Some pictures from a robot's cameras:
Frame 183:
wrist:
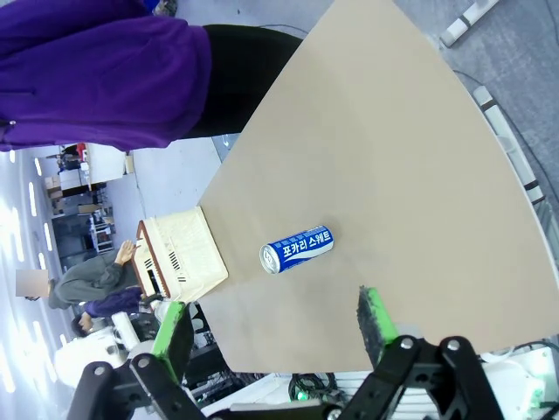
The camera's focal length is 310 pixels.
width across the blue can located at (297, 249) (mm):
49
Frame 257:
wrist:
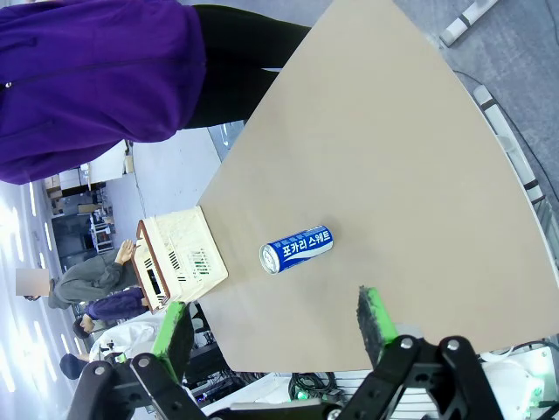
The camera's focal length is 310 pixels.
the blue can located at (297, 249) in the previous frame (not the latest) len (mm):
139
